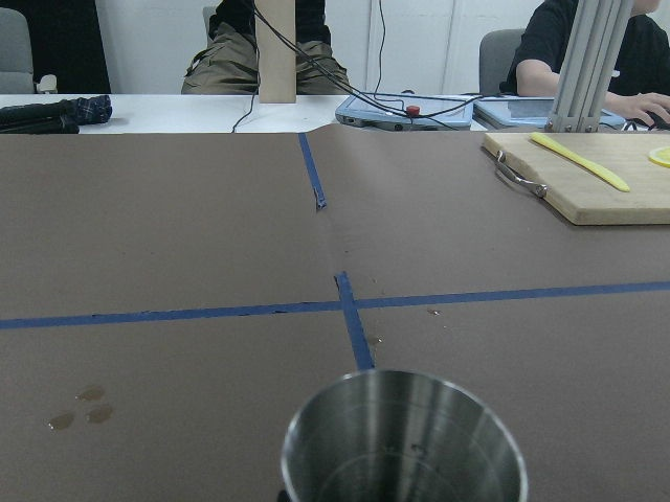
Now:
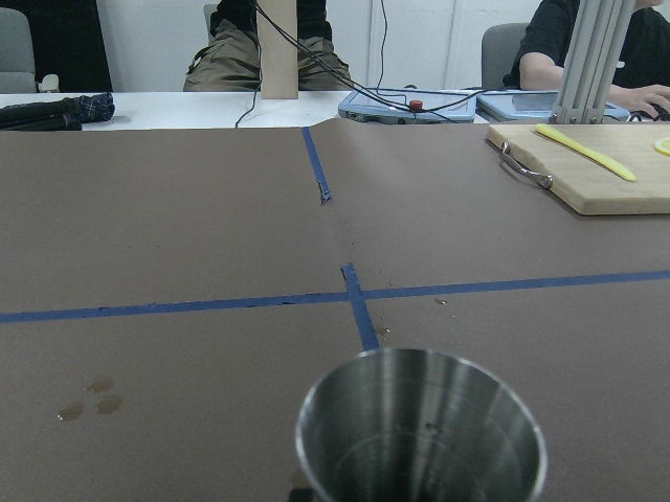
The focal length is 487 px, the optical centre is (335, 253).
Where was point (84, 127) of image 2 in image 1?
[81, 129]
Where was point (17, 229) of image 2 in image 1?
[11, 234]
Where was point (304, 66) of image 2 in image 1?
[302, 70]
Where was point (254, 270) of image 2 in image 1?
[248, 278]
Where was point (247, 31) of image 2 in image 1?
[246, 34]
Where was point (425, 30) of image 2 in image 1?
[424, 35]
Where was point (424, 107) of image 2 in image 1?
[421, 112]
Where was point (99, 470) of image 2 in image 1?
[90, 480]
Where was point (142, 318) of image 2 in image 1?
[135, 326]
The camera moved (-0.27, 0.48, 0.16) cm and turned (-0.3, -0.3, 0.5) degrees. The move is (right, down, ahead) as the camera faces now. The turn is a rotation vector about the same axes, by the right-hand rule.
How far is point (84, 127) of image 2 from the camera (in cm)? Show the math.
Same point in image 1: (81, 129)
Lens distortion: small
Corrected for the turn = (81, 129) rotated by (0.3, 0.3, -0.5) degrees = (83, 129)
Disparity in y = 129 − 127 = 2 px, too small to triangulate
Depth by eye ≈ 99.2 cm
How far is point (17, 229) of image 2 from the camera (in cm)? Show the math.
Same point in image 1: (11, 234)
Lens distortion: small
Corrected for the turn = (11, 234) rotated by (0.3, 0.3, -0.5) degrees = (14, 234)
Disparity in y = 234 − 229 = 5 px, too small to triangulate
Depth by eye ≈ 41.0 cm
